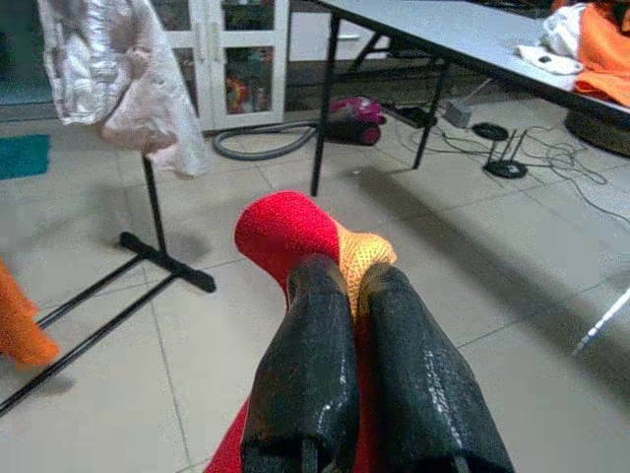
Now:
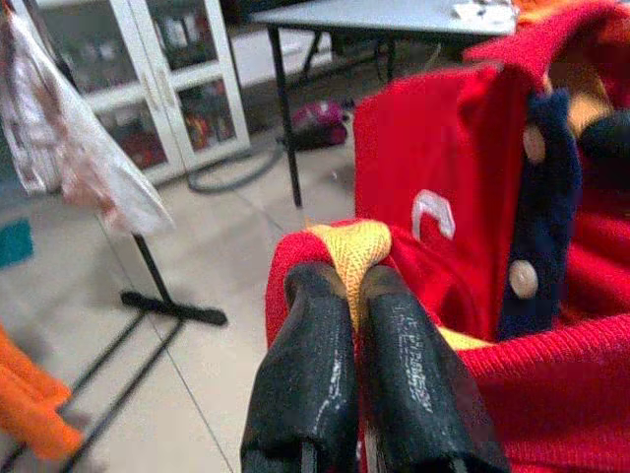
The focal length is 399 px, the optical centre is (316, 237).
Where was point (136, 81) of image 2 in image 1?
[188, 28]
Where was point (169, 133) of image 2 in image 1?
[208, 88]
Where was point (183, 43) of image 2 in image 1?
[243, 3]
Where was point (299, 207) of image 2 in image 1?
[314, 195]
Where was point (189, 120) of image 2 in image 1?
[230, 81]
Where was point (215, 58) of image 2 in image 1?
[271, 27]
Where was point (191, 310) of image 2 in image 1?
[183, 268]
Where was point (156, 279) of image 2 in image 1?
[157, 228]
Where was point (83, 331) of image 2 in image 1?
[76, 260]
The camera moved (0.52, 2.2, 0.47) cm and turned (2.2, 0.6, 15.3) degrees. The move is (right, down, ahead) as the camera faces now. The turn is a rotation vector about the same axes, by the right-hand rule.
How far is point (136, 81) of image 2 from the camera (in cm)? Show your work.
In image 1: (188, 28)
Lens distortion: small
Without the rotation = (188, 28) rotated by (-2.2, -0.6, -15.3) degrees = (138, 87)
Parallax in y = 87 - 81 = 6 px, too small to triangulate
Depth: about 138.3 cm
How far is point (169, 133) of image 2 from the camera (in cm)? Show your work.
In image 1: (208, 88)
Lens distortion: small
Without the rotation = (208, 88) rotated by (-2.2, -0.6, -15.3) degrees = (172, 138)
Parallax in y = 138 - 133 = 5 px, too small to triangulate
Depth: about 153.0 cm
